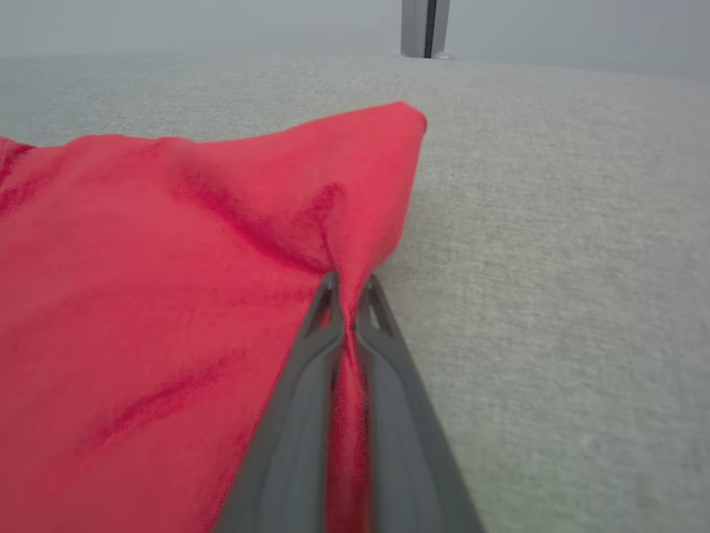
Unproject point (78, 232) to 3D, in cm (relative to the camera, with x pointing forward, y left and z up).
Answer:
(13.4, 10.5, 1.3)

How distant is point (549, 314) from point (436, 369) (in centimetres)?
4.4

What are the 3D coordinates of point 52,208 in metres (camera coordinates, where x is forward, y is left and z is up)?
(0.142, 0.124, 0.024)

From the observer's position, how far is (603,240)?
0.140 metres

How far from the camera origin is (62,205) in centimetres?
14.3

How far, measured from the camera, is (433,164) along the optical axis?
0.173 metres

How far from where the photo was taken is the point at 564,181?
0.530 ft

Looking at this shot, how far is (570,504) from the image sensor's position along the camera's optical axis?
91 millimetres

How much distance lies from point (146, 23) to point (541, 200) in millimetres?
721

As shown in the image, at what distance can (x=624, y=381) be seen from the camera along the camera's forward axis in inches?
4.22

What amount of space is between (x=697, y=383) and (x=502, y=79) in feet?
0.671

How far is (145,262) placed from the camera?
0.410 ft

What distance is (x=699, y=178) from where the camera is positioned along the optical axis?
0.532ft

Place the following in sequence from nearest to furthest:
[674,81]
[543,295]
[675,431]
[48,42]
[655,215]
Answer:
[675,431] < [543,295] < [655,215] < [674,81] < [48,42]

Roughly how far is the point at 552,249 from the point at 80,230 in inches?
7.09

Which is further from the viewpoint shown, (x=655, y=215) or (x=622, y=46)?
(x=622, y=46)

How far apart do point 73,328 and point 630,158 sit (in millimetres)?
242

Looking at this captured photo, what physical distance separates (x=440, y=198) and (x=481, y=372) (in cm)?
7.8

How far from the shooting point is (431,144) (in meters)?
0.183

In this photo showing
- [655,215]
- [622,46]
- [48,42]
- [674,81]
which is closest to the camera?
[655,215]

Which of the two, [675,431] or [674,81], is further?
[674,81]

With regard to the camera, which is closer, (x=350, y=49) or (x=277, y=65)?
(x=277, y=65)

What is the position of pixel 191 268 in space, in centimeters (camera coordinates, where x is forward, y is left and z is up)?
(12.4, 5.7, 0.0)
